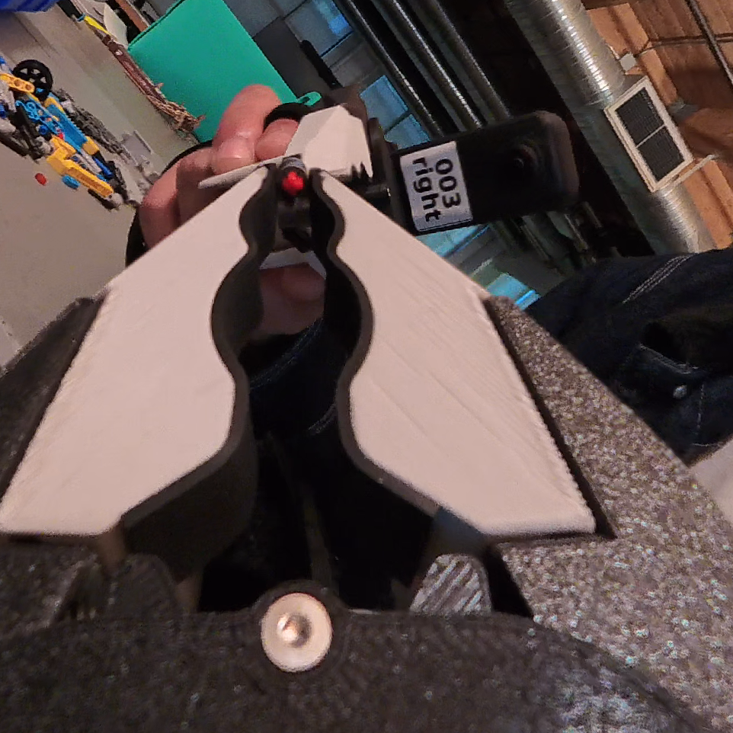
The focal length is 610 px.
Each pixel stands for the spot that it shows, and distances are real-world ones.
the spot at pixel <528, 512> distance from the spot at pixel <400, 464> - 1.4 centimetres
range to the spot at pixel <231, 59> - 133.6 centimetres
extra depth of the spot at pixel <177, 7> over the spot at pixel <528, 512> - 120.8 centimetres
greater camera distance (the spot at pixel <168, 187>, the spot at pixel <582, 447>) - The spot at pixel <168, 187>
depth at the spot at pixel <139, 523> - 6.7 centimetres
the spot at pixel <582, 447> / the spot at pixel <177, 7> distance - 155.4 centimetres
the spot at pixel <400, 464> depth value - 7.5 centimetres
